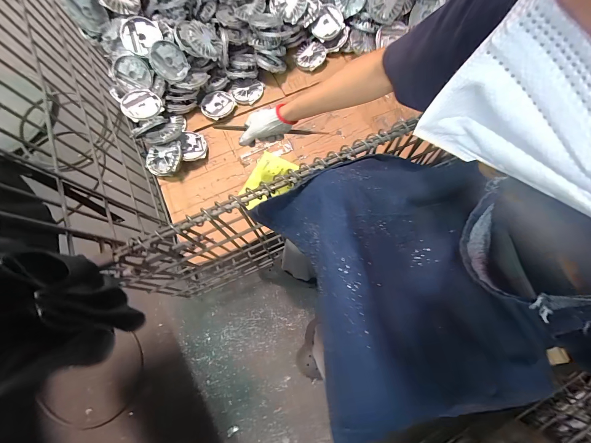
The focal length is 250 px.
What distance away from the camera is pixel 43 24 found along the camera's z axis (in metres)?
0.618

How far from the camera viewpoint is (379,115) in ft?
2.708

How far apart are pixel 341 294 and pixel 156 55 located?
2.827ft

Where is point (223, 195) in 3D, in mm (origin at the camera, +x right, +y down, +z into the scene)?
(-225, -80, 788)

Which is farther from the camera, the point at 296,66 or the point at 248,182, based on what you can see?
the point at 296,66

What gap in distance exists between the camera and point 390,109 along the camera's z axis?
0.824 m

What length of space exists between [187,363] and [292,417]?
1.158ft

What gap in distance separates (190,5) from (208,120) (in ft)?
1.294

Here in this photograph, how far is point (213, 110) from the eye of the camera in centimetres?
83.9

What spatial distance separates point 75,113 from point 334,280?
0.683 metres

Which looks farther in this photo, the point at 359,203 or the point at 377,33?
the point at 377,33

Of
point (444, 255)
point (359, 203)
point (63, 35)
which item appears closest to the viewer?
point (359, 203)

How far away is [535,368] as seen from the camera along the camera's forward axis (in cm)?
39.3

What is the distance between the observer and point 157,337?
80.1cm

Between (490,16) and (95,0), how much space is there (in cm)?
109.8

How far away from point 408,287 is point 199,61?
2.946 feet

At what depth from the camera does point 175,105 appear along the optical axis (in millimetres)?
833

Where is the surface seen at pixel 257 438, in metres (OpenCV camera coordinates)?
(-0.108, 0.621, 0.723)

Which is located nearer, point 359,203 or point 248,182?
point 359,203

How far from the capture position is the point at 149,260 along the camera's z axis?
45.4 centimetres

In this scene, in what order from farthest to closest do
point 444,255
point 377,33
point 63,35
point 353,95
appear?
point 377,33, point 63,35, point 353,95, point 444,255

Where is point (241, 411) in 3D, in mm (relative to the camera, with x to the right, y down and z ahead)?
(-159, 557, 740)

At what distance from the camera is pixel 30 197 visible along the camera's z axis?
363 millimetres
